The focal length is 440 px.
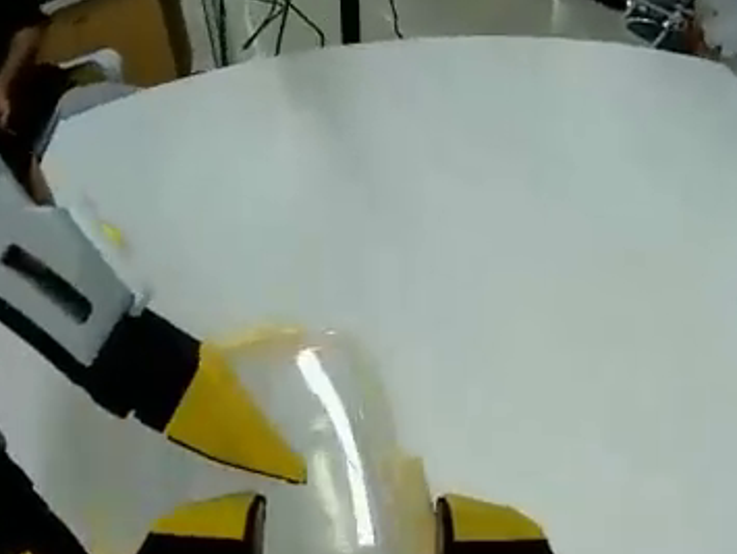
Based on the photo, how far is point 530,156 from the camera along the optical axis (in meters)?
0.346

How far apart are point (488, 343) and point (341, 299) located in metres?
0.089

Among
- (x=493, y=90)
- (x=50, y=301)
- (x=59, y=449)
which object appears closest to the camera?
(x=50, y=301)

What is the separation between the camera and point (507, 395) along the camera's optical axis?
22.0cm

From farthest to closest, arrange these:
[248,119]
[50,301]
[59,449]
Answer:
[248,119], [59,449], [50,301]

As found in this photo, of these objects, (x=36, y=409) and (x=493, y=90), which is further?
(x=493, y=90)

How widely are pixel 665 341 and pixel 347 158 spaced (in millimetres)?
270

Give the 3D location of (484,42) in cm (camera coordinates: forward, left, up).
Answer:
(50.5, -15.7, 31.0)

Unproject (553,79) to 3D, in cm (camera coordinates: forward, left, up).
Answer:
(44.6, -22.0, 23.3)

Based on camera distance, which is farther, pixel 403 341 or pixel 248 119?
pixel 248 119

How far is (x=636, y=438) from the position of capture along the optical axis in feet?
0.660

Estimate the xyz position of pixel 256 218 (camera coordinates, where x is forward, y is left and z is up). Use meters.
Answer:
(0.295, 0.077, 0.041)

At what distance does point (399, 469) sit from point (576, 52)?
0.594m

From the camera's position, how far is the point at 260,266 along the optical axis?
26.9cm

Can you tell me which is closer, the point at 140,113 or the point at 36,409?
the point at 36,409

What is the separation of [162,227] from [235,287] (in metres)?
0.085

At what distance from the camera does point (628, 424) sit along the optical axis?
207mm

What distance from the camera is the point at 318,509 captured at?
0.601ft

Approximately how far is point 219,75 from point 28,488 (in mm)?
462

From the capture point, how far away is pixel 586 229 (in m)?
0.296

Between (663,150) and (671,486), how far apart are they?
34.6 cm

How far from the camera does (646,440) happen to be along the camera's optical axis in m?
0.200

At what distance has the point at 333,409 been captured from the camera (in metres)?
0.214
